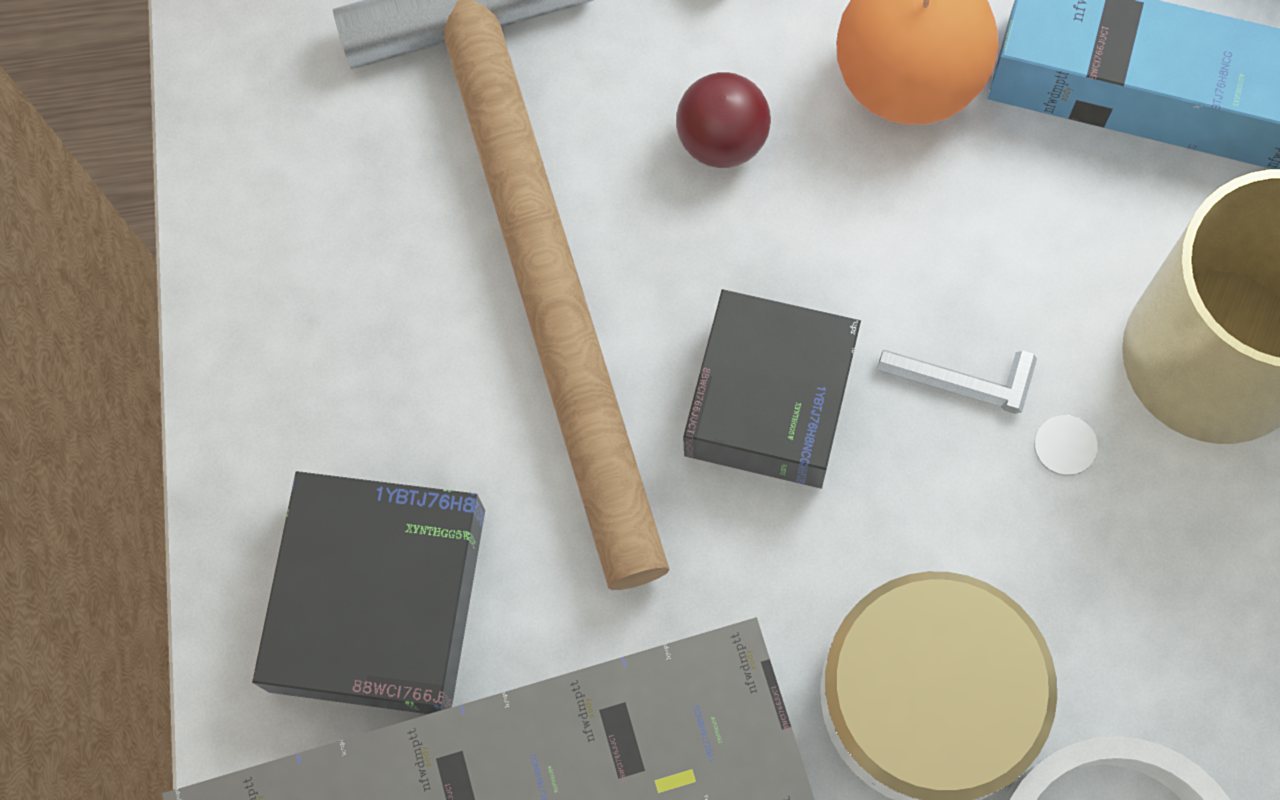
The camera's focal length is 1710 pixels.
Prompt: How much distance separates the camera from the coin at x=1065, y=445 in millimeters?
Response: 685 mm.

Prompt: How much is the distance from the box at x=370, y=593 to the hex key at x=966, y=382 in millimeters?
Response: 250 mm.

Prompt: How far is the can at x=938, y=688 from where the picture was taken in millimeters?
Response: 624 mm.

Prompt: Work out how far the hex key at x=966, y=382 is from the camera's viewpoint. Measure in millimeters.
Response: 688 mm.

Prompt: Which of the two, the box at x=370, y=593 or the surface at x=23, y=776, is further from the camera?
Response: The surface at x=23, y=776.

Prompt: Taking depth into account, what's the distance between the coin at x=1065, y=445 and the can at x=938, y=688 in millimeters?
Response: 122 mm.

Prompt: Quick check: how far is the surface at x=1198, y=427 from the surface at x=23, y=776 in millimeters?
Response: 822 mm.

